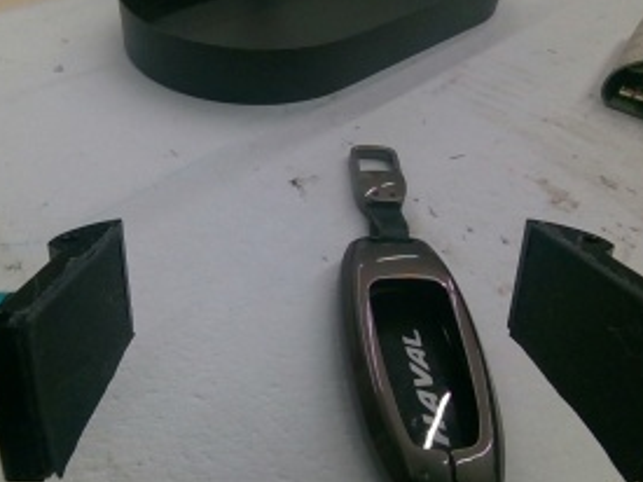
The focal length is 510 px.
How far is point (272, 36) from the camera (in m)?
0.315
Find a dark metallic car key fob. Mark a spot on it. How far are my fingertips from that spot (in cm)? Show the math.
Where the fingertips would meet: pixel (319, 277), depth ≈ 11.4 cm
Dark metallic car key fob: pixel (415, 352), depth ≈ 15.1 cm
Ahead = object depth − fingertip depth = 15.1 − 11.4 = 3.7 cm
Right of the fingertips ≈ 3.2 cm
Down from the fingertips ≈ 2.5 cm
Straight-line distance = √(ahead² + right² + down²) = √(3.7² + 3.2² + 2.5²) = 5.5 cm
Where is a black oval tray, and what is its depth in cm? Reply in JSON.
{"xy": [249, 33], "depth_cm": 31.6}
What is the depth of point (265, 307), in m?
0.173
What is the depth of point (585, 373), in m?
0.082
